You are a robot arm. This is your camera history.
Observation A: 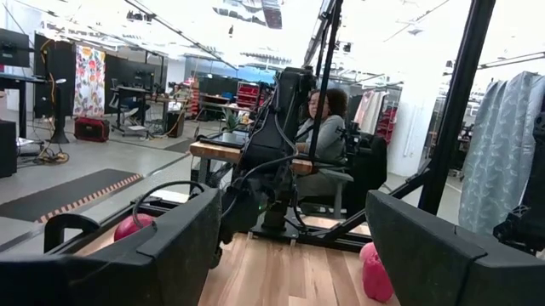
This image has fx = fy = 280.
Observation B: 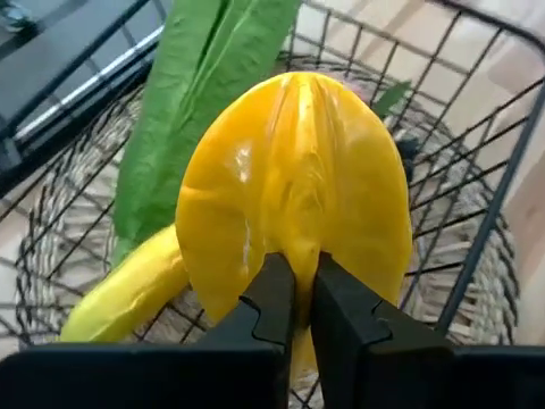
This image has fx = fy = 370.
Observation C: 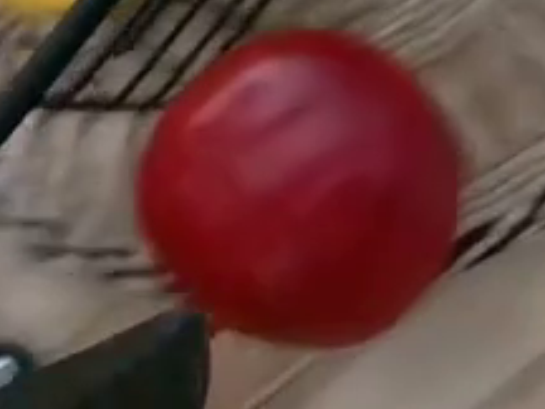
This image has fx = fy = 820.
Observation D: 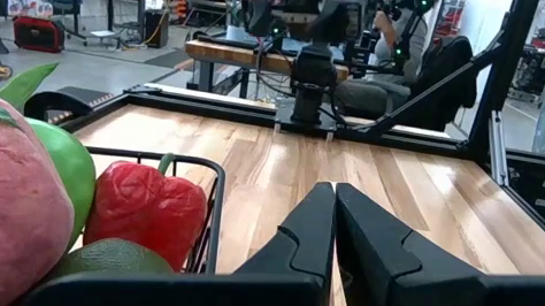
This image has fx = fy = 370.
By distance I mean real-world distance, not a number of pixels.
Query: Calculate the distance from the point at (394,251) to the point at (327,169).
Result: Approximately 55cm.
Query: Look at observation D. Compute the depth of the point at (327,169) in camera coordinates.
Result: Approximately 61cm.
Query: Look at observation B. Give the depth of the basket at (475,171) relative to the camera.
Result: Approximately 30cm.
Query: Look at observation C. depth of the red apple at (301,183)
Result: Approximately 18cm.
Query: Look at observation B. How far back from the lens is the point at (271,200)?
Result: Approximately 10cm.
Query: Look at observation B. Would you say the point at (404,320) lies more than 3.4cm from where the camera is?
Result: Yes.
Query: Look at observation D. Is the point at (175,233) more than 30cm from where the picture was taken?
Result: No.
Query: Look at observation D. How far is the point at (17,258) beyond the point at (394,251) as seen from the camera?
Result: Approximately 6cm.
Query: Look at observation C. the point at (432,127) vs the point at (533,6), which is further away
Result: The point at (533,6).
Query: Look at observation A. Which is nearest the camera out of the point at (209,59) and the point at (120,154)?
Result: The point at (120,154).
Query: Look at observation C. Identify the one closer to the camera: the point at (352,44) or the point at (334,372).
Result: The point at (352,44).
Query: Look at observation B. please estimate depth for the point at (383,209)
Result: Approximately 11cm.
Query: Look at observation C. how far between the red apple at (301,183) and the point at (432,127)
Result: Approximately 4cm.
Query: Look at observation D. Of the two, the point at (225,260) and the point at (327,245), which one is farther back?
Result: The point at (225,260).
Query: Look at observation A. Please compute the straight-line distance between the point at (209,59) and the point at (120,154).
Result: Approximately 255cm.
